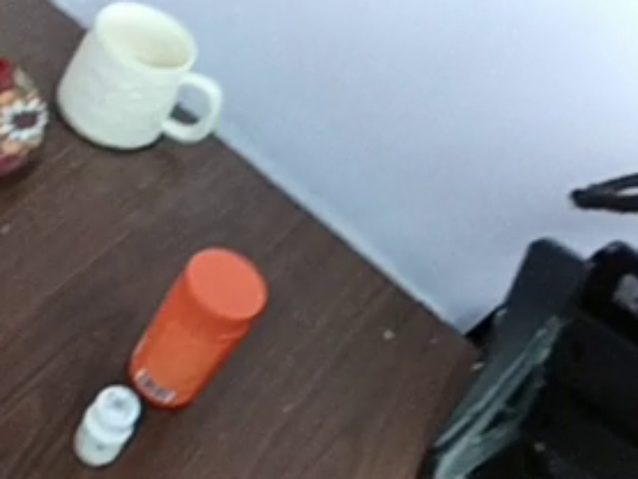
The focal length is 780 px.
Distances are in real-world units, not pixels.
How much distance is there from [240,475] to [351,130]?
1.196ft

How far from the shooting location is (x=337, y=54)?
0.715 m

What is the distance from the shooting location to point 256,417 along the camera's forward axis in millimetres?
543

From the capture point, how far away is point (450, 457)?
0.186 m

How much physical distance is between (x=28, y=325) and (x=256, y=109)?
1.182 ft

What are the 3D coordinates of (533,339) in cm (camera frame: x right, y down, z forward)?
(5.7, 2.6, 20.1)

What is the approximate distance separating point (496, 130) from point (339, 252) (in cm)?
18.1

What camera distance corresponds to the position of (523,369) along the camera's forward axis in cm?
20.2

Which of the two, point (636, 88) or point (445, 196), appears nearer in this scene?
point (636, 88)

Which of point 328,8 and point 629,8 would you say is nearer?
point 629,8

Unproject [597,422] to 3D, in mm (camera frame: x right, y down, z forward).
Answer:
(89, 58, 231)

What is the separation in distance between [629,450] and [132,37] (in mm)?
552

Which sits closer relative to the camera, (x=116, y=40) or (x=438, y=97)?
(x=116, y=40)

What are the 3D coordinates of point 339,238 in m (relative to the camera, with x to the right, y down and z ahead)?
(0.019, -0.001, 0.726)

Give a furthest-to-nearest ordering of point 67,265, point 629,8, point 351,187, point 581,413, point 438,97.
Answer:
point 351,187, point 438,97, point 629,8, point 67,265, point 581,413

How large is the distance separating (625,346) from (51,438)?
35.8cm

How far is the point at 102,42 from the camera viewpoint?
594 millimetres

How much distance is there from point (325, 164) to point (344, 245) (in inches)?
3.75

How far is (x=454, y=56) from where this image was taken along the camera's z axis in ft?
2.196

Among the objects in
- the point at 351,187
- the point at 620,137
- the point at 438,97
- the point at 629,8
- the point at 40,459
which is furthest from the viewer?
the point at 351,187

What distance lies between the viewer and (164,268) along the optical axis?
1.944 ft

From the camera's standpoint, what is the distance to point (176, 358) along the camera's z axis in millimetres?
474

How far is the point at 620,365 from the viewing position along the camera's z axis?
0.733 feet
